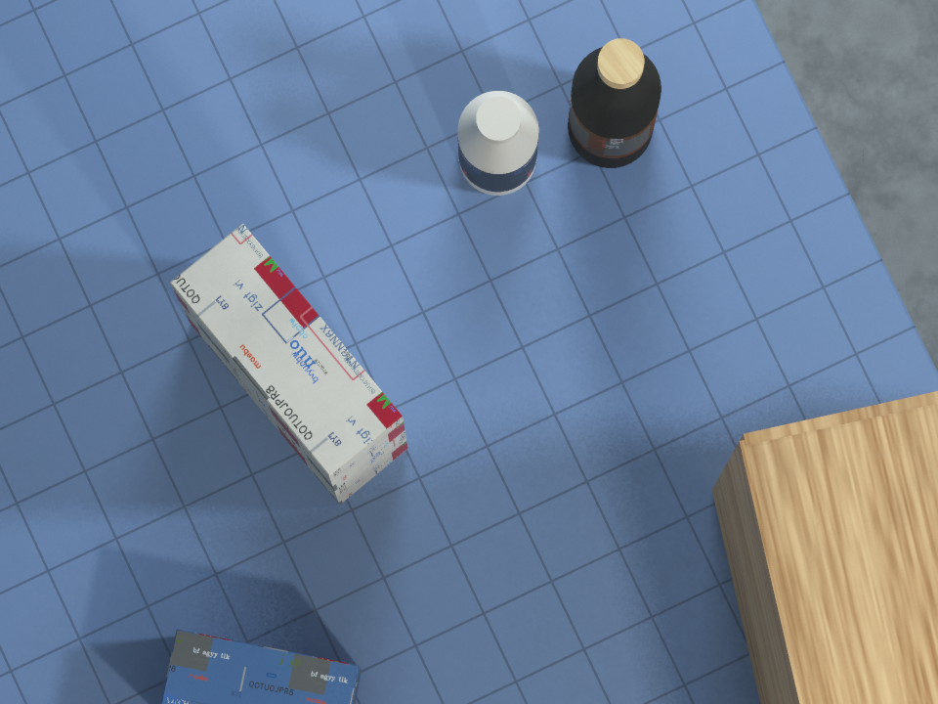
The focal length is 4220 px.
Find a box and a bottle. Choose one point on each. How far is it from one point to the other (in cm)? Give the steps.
Box: pixel (291, 364), depth: about 273.7 cm
Bottle: pixel (614, 105), depth: about 278.8 cm
Gap in the image plane: about 27.1 cm
Depth gap = 278.8 - 273.7 = 5.1 cm
Distance = sqrt(gap in the image plane^2 + depth gap^2) = sqrt(27.1^2 + 5.1^2) = 27.6 cm
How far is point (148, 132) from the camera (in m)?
2.961
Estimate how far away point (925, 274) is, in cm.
365.5
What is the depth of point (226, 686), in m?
2.842
